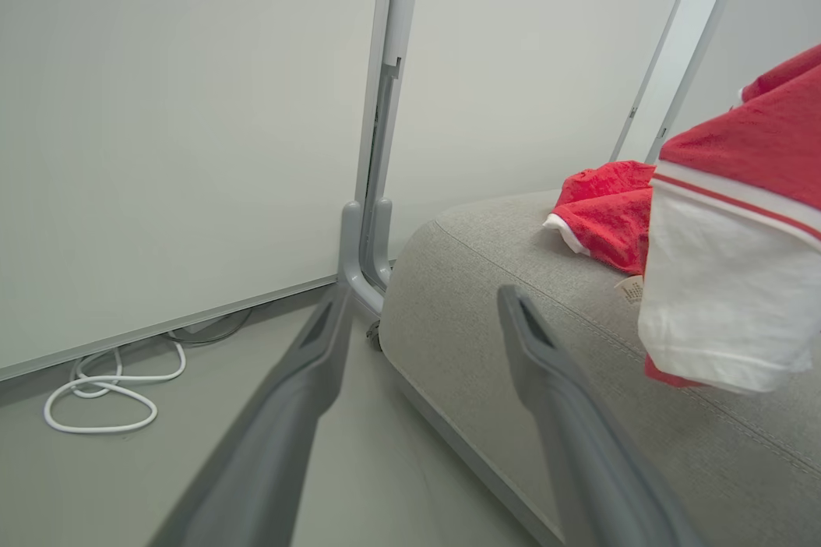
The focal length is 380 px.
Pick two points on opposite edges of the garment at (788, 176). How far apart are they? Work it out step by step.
Real size: about 17.4 cm
Edge pixels: (788, 61), (788, 374)
Apparent size = 374 - 61 = 313 px
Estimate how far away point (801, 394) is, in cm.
28.5
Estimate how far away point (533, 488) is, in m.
0.397
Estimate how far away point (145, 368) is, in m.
0.598
